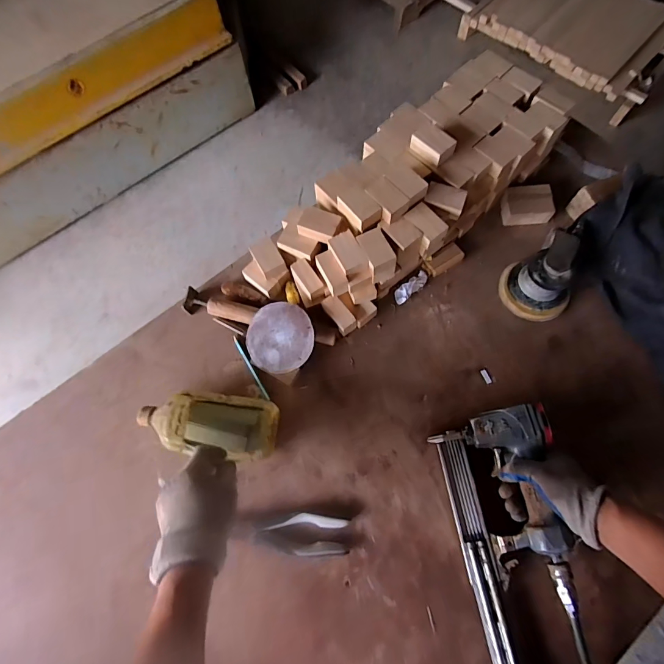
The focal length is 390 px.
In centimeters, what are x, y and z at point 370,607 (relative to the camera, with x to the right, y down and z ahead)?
(5.4, 38.1, 53.4)

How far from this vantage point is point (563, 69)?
1612mm

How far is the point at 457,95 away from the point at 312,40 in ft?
5.107

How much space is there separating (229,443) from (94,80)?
1.426 metres

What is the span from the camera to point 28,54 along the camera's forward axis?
135.7 cm

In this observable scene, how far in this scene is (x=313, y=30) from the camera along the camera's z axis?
72.82 inches

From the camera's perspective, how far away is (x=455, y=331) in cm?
66.2

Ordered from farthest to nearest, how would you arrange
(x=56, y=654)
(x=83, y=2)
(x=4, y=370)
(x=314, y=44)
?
(x=314, y=44), (x=4, y=370), (x=83, y=2), (x=56, y=654)

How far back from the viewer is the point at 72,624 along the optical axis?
538mm

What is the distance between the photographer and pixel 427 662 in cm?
50.8

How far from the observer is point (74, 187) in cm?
154.3

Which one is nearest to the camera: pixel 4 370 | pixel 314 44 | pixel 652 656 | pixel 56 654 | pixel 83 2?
pixel 56 654

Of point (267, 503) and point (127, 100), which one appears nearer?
point (267, 503)

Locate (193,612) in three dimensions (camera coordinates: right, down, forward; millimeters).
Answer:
(-130, 263, 363)

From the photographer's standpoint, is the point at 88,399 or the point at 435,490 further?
the point at 88,399

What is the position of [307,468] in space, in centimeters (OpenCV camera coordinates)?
(-3.9, 21.4, 60.7)

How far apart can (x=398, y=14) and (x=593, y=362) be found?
6.584ft

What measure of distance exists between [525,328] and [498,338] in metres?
0.048

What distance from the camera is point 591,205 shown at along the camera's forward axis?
2.201ft

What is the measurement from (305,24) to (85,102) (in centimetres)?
109.3

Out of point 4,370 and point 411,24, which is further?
point 411,24

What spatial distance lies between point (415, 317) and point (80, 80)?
1.445m

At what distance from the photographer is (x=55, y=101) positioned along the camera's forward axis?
131.5 centimetres
